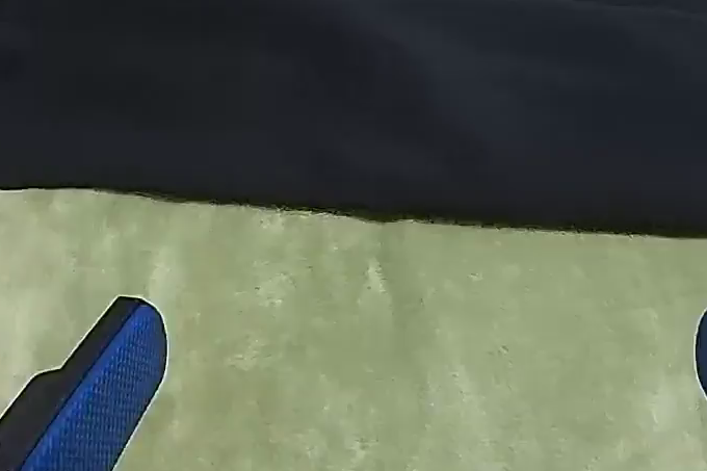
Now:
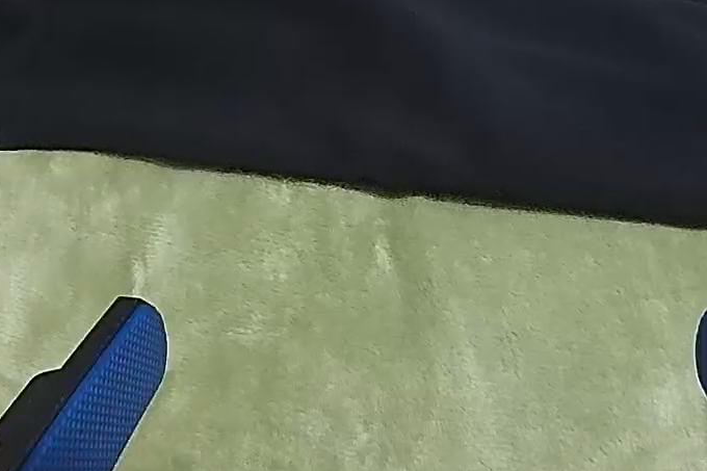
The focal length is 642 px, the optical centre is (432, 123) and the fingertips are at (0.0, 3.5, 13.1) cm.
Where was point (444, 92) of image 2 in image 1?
[427, 115]
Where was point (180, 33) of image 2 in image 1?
[170, 70]
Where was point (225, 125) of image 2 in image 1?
[217, 158]
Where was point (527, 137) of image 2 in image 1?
[511, 155]
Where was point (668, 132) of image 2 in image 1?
[651, 142]
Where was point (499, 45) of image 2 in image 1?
[480, 66]
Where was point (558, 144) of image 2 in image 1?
[542, 160]
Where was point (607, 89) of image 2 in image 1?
[589, 104]
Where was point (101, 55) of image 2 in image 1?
[95, 94]
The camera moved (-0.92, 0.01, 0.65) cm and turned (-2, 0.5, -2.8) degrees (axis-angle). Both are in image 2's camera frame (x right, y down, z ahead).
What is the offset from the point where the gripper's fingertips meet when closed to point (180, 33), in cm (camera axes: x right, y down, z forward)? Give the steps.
In image 1: (170, 70)
Lens distortion: too large to triangulate
Estimated depth ≈ 30.6 cm
Right of the camera ≈ -12.8 cm
Down from the camera ≈ -4.6 cm
Offset = (right, down, depth) - fingertips = (-12.8, -4.6, 30.6) - (0.0, 3.5, 13.1) = (-12.8, -8.1, 17.5) cm
Between the fingers? no
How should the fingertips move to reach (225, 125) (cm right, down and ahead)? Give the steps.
In image 1: (217, 158)
Lens distortion: too large to triangulate
Estimated depth ≈ 28.2 cm
Right of the camera ≈ -9.4 cm
Down from the camera ≈ 0.1 cm
Offset = (right, down, depth) - fingertips = (-9.4, 0.1, 28.2) - (0.0, 3.5, 13.1) = (-9.4, -3.4, 15.1) cm
Between the fingers? no
